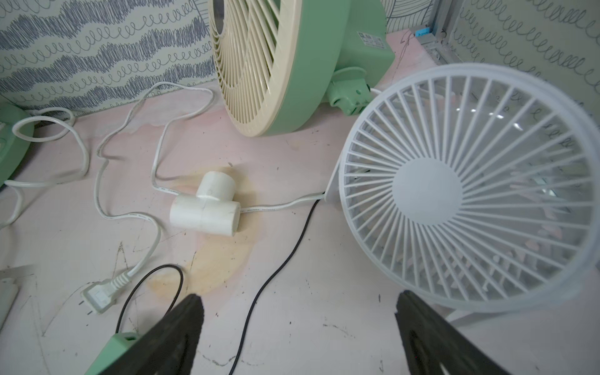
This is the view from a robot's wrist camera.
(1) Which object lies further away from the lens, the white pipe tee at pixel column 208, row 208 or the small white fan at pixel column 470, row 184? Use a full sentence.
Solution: When the white pipe tee at pixel column 208, row 208 and the small white fan at pixel column 470, row 184 are compared by camera distance, the farther is the white pipe tee.
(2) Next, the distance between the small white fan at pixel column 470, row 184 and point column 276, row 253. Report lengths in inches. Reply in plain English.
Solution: Straight-line distance, the small white fan at pixel column 470, row 184 to point column 276, row 253: 6.4 in.
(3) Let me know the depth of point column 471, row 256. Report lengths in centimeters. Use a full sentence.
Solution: Point column 471, row 256 appears at a camera distance of 10.8 cm.
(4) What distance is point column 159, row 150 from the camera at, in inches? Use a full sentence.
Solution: The distance from the camera to point column 159, row 150 is 11.2 in.
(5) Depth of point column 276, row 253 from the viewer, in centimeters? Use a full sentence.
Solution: Looking through the camera, point column 276, row 253 is about 20.9 cm away.
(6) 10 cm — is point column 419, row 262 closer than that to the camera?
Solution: no
